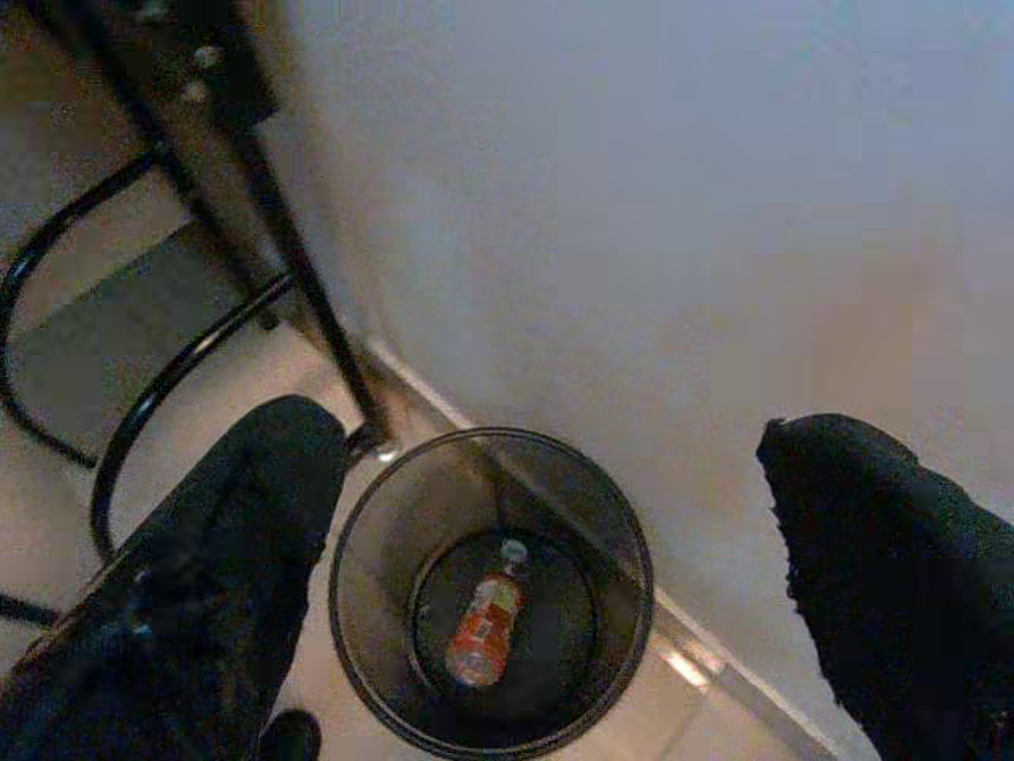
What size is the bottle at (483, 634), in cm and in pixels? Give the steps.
True size: about 15.6 cm
Edges: (467, 685), (515, 541)
Apparent size = sqrt((515 - 467)^2 + (685 - 541)^2) = 152 px
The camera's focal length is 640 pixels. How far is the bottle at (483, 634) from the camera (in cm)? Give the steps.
Distance from the camera = focal length * true size / apparent size = 640 * 15.6 / 152 = 65.7 cm
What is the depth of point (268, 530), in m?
0.074
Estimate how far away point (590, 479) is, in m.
0.529
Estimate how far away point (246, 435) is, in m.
0.084
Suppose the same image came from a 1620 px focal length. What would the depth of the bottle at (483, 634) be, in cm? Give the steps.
Distance from the camera = focal length * true size / apparent size = 1620 * 15.6 / 152 = 166.3 cm
